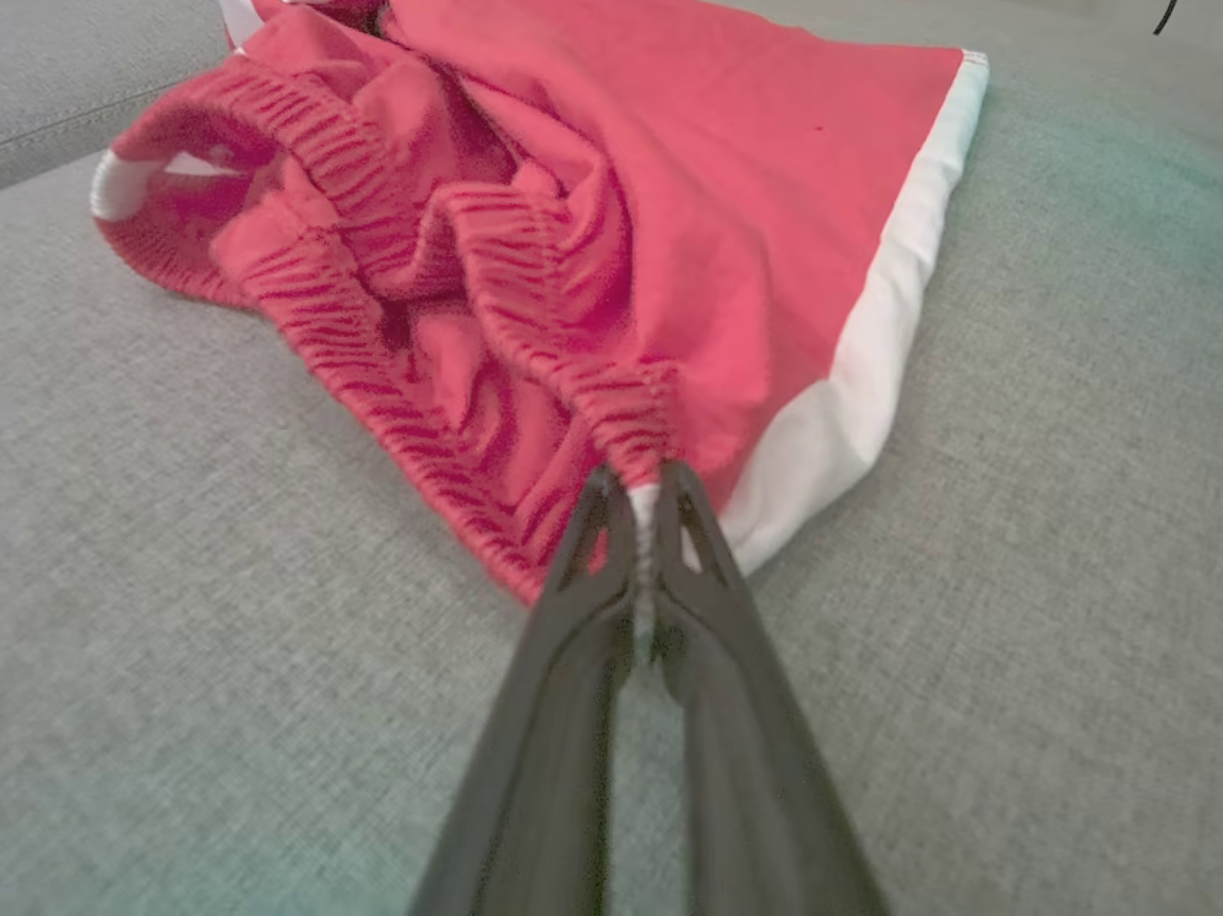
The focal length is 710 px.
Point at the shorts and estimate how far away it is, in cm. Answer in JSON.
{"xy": [654, 164], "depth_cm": 13.8}
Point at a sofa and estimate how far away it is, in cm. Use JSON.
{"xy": [1161, 455], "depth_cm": 15.3}
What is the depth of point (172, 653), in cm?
10.6
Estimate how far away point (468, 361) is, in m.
0.130
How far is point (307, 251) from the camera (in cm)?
13.2
